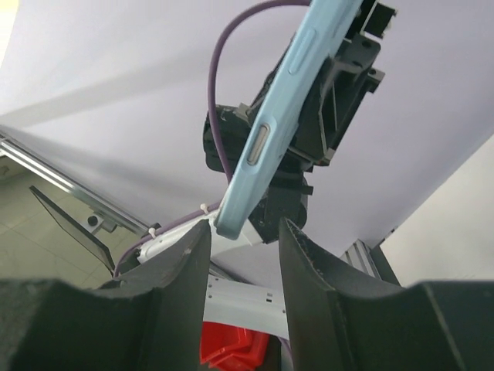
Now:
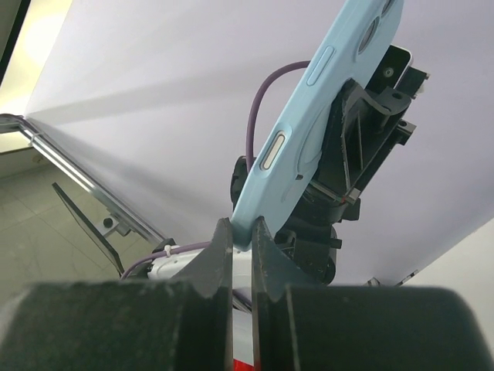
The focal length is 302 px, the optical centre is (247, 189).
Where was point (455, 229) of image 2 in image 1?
[426, 183]
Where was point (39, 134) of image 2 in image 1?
[6, 138]
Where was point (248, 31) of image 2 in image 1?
[211, 10]
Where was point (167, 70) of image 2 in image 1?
[133, 59]
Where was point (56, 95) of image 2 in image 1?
[18, 96]
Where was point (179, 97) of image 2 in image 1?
[149, 84]
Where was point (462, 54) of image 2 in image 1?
[417, 15]
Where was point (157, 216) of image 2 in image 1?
[142, 208]
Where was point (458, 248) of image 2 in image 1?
[431, 198]
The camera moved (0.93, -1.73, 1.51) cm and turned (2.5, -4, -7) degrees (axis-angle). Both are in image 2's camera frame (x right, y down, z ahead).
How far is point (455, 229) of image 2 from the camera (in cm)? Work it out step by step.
In image 1: (426, 183)
Lens distortion: small
With the camera's turn undone = (426, 183) rotated by (-2.5, 4, 7) degrees = (455, 220)
Disparity in y = 220 - 229 = -9 px, too small to triangulate
Depth ≈ 62.2 cm
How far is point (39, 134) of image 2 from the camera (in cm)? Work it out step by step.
In image 1: (6, 138)
Lens distortion: small
With the camera's turn undone = (6, 138) rotated by (-2.5, 4, 7) degrees = (47, 128)
Disparity in x = 47 - 39 = 8 px, too small to triangulate
Depth ≈ 75.9 cm
